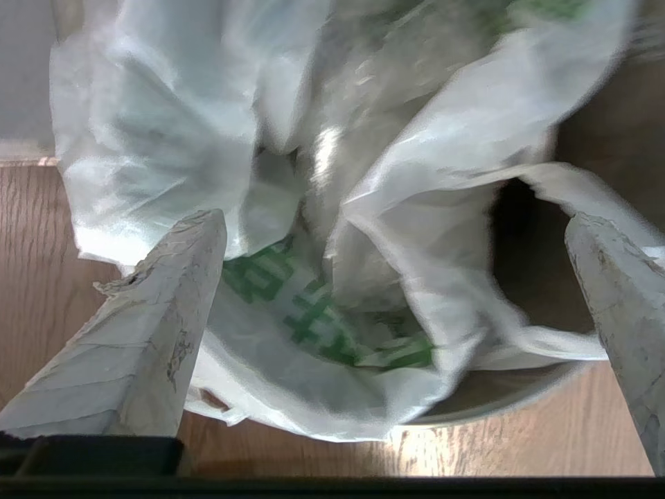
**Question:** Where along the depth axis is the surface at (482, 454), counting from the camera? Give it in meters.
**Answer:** about 0.509 meters

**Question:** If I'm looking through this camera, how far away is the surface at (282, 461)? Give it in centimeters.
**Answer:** about 53.3 centimeters

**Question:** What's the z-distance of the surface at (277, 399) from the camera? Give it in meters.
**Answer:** about 0.158 meters

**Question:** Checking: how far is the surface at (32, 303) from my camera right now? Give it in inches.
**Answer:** about 20.4 inches

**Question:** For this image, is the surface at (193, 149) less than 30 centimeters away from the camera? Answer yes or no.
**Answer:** yes

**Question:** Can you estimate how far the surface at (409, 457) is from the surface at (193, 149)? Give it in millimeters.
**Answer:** about 471 millimeters

